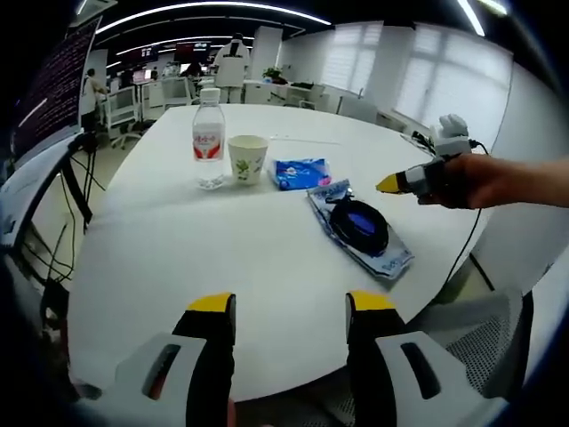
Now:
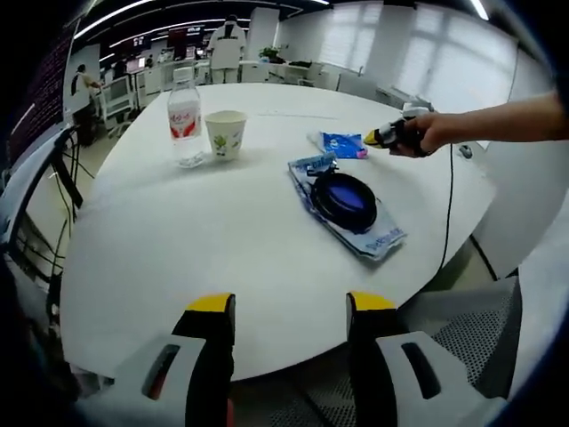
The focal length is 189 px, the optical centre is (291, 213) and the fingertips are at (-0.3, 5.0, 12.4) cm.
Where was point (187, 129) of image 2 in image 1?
[211, 151]
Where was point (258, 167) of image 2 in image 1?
[277, 193]
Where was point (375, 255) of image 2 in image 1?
[390, 275]
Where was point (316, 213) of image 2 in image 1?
[337, 239]
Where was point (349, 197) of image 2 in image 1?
[365, 222]
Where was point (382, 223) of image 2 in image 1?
[393, 246]
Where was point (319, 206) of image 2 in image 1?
[338, 231]
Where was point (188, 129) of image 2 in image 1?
[213, 151]
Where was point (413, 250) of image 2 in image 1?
[421, 269]
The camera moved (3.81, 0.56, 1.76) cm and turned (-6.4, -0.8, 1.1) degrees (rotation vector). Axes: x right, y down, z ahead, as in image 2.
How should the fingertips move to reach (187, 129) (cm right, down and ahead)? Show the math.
Same point in image 1: (211, 151)
Lens distortion: too large to triangulate
Depth ~ 24.1 cm
Right of the camera ~ -16.2 cm
Down from the camera ~ -13.1 cm
From the fingertips = (right, down, depth) - fingertips = (-16.2, -13.1, 24.1) - (-0.3, 5.0, 12.4) = (-15.9, -18.1, 11.7) cm
Would the fingertips close on that exact spot? no
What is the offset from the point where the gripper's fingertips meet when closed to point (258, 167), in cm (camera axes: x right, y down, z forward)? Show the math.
Same point in image 1: (277, 193)
Lens distortion: too large to triangulate
Depth ~ 32.6 cm
Right of the camera ~ -5.8 cm
Down from the camera ~ -8.1 cm
From the fingertips = (right, down, depth) - fingertips = (-5.8, -8.1, 32.6) - (-0.3, 5.0, 12.4) = (-5.5, -13.1, 20.2) cm
Would the fingertips close on that exact spot? no
